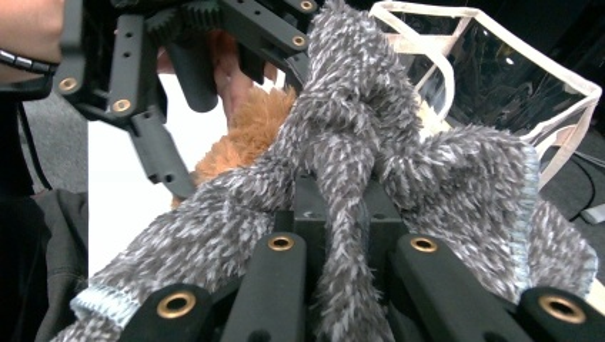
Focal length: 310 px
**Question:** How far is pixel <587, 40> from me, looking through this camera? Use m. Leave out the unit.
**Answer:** 1.312

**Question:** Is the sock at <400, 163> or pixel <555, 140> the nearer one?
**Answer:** sock at <400, 163>

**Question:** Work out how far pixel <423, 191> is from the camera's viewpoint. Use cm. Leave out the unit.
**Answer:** 9.1

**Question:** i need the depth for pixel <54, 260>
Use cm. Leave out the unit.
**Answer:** 39.5

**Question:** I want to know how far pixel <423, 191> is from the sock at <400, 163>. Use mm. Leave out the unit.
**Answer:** 11

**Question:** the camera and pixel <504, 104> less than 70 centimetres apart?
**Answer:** yes

